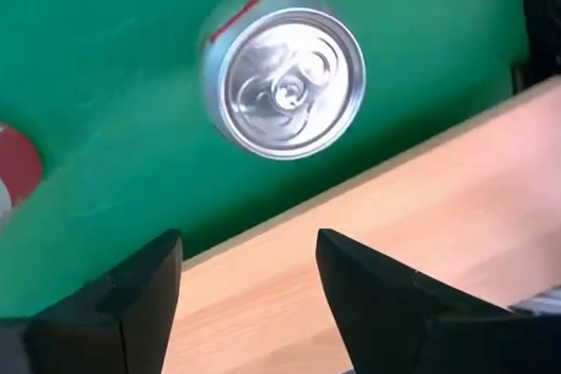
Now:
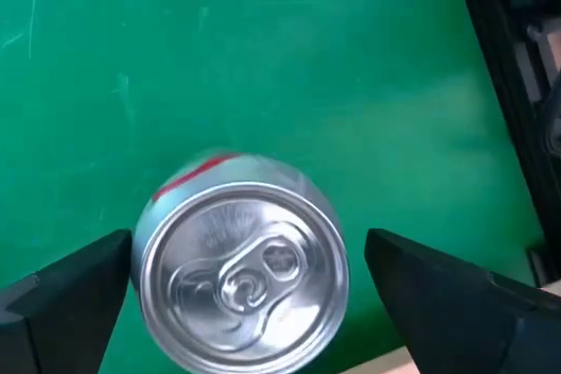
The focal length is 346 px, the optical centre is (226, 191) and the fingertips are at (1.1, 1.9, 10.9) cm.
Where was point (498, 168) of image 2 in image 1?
out of view
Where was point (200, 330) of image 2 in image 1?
[264, 128]
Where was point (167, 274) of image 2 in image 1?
[235, 90]
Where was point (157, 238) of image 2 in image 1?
[227, 63]
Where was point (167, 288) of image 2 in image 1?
[236, 100]
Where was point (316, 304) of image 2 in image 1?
[343, 90]
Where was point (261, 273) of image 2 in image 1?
[301, 79]
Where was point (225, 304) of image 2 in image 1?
[279, 106]
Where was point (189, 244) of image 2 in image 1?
[248, 66]
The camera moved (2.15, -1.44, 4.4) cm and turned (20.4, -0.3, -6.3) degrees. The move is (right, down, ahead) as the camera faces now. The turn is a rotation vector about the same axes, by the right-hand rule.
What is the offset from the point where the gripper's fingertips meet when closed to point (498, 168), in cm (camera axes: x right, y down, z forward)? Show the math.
Match in image 1: out of view, so can't triangulate
Depth by eye ~ 21.8 cm
Right of the camera ~ 17.5 cm
Down from the camera ~ -1.5 cm
From the fingertips = (right, down, depth) - fingertips = (17.5, -1.5, 21.8) - (1.1, 1.9, 10.9) = (16.4, -3.4, 10.9) cm
Between the fingers? no
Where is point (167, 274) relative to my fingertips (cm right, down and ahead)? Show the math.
Match in image 1: (235, 90)
Lens distortion: small
With the camera's turn undone = (235, 90) rotated by (-20.4, 0.3, 6.3) degrees = (240, 217)
Disparity in x = 240 - 167 = 73 px
Pixels from centre = 240 - 226 = 14 px
Depth = (focal length * move right - pixels from centre * move ahead) / disparity = (346 * 2.15 - 14 * 4.4) / 73 = (743.9 - 61.6) / 73 = 682.3 / 73 = 9.3 cm
Right of the camera = (x - centre x) * depth / focal length = (167 - 226) * 9.3 / 346 = -1.6 cm
Down from the camera = (y - centre y) * depth / focal length = (274 - 191) * 9.3 / 346 = 2.2 cm
From the fingertips = (right, down, depth) - fingertips = (-1.6, 2.2, 9.3) - (1.1, 1.9, 10.9) = (-2.7, 0.3, -1.6) cm
Between the fingers? maybe
